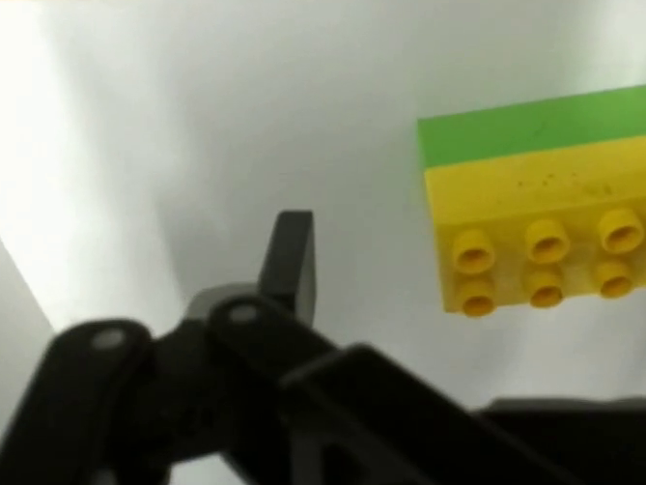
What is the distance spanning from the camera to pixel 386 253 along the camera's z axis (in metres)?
0.209

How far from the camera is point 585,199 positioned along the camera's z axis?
5.87 inches

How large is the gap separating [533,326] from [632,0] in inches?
4.51

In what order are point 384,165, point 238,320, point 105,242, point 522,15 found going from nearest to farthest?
point 238,320
point 522,15
point 384,165
point 105,242

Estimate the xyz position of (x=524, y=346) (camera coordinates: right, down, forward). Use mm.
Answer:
(69, 36, 239)

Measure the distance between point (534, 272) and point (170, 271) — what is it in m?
0.108

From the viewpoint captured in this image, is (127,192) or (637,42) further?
(127,192)

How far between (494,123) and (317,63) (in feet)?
0.149

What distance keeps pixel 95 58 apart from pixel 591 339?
0.579ft

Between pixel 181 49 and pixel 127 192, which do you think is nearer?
pixel 181 49

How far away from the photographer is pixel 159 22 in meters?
0.159

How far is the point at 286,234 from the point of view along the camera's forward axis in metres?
0.143

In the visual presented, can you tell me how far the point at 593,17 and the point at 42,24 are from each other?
0.404 ft

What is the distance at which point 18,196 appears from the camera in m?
0.196

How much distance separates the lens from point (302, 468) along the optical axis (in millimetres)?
98

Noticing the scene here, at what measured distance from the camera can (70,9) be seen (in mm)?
158

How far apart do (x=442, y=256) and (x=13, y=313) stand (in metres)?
0.129

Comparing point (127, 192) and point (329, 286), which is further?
point (329, 286)

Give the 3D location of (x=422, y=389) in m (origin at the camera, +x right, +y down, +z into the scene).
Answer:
(0.012, 0.018, 0.088)

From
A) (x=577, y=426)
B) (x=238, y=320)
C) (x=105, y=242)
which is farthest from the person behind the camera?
(x=105, y=242)

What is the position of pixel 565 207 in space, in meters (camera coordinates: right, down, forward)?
(0.053, -0.008, 0.149)

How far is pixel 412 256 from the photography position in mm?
210

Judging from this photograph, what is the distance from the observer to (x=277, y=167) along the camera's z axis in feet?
0.614
